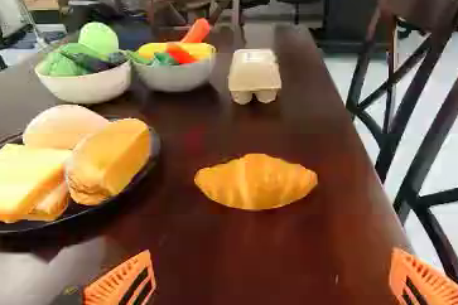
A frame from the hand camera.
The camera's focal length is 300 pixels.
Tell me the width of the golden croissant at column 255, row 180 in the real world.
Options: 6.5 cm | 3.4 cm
6.5 cm
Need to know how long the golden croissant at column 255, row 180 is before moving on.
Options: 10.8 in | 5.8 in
5.8 in
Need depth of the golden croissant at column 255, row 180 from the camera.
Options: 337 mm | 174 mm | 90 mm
337 mm
